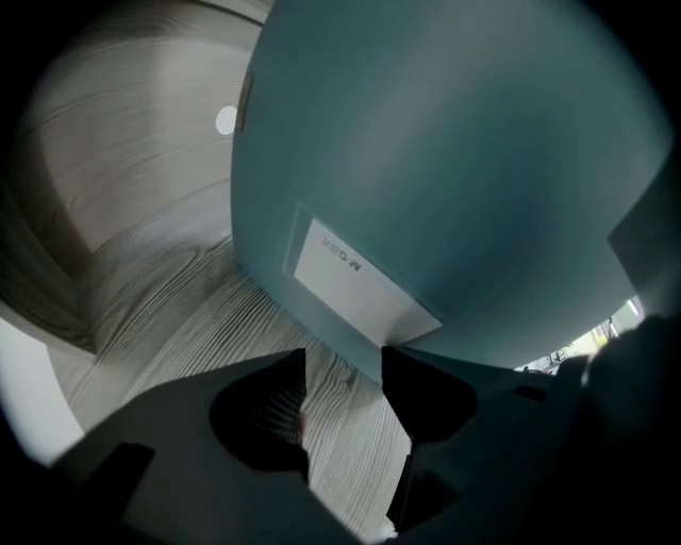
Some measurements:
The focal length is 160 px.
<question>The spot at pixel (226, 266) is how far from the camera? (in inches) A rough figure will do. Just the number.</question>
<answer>6</answer>
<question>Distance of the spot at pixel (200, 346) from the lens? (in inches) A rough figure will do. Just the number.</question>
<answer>4</answer>
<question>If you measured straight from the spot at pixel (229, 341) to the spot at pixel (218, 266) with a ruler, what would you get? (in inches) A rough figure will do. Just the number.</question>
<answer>3</answer>
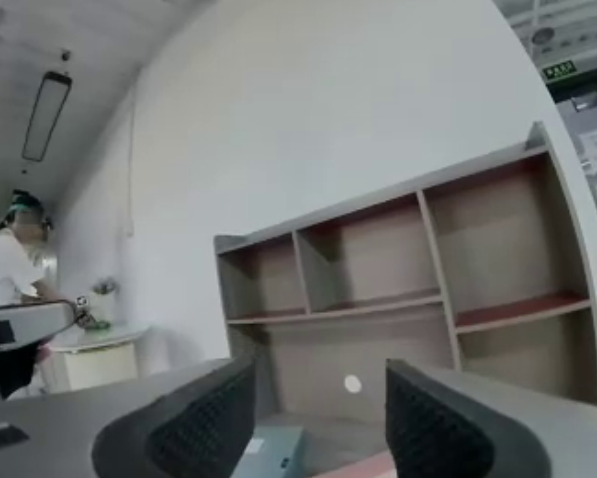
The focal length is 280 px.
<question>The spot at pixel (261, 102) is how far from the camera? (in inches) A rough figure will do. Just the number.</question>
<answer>39</answer>
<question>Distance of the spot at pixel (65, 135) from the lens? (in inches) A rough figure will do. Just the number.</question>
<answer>92</answer>
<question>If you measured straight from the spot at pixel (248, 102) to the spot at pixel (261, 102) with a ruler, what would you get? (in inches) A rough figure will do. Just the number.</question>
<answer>3</answer>
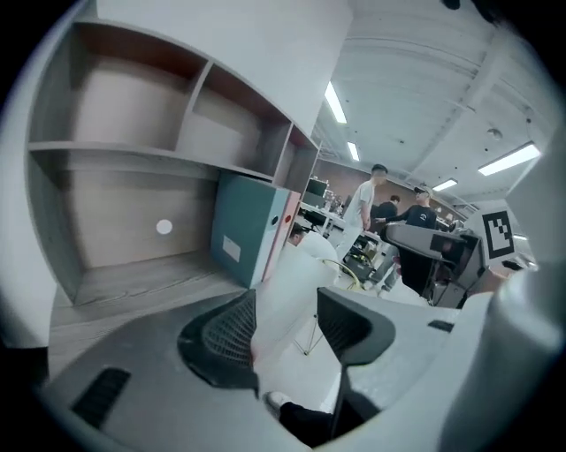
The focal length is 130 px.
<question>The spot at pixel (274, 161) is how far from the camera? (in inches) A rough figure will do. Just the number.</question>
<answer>18</answer>
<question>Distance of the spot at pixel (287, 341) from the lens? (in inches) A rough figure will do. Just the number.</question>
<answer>11</answer>
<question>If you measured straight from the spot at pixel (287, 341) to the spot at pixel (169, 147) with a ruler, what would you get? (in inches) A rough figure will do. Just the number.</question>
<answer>23</answer>
